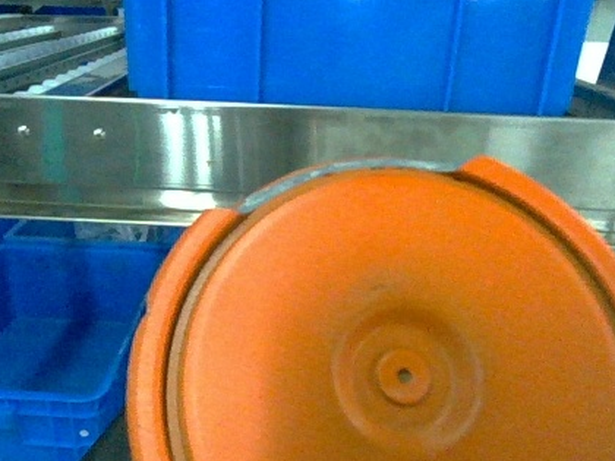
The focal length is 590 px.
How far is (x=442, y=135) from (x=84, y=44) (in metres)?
0.801

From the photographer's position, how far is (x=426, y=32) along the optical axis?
0.418 m

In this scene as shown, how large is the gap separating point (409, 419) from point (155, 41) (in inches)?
15.23

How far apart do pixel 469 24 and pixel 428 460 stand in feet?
1.285

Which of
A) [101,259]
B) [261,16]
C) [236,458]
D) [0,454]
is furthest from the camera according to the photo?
[101,259]

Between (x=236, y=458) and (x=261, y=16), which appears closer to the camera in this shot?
(x=236, y=458)

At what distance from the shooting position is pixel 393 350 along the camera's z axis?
0.082 metres

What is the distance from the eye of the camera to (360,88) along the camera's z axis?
43.2 centimetres

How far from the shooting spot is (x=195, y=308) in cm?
7.7

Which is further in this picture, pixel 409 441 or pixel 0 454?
pixel 0 454

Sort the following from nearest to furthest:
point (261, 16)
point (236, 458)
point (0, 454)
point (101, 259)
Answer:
point (236, 458)
point (261, 16)
point (0, 454)
point (101, 259)

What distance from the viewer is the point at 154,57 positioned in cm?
41.6

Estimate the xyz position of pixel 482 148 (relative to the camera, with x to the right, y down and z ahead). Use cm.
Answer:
(12.6, -6.0, 43.8)

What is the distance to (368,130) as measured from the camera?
16.79 inches

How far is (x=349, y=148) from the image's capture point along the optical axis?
43.2cm

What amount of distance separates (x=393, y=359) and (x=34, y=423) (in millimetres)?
761

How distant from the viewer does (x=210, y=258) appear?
78 millimetres

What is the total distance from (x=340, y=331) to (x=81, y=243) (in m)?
1.100

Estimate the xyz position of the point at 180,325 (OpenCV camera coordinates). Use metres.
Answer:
(-0.017, 0.012, 0.076)

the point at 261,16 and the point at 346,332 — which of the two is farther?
the point at 261,16

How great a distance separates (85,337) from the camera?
106.2 cm

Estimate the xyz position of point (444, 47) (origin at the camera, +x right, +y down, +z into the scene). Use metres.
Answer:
(0.096, -0.130, 0.423)
